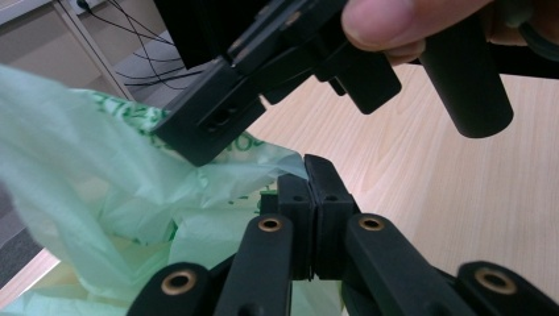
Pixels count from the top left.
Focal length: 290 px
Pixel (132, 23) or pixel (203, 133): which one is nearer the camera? Pixel (203, 133).
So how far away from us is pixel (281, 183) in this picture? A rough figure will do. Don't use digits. Nine centimetres.
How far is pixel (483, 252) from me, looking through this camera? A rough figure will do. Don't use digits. Twenty-seven centimetres.
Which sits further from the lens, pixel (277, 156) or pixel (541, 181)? Pixel (541, 181).
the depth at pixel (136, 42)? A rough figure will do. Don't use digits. One hundred fifty centimetres.
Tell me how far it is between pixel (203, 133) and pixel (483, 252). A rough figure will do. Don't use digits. Thirty centimetres.
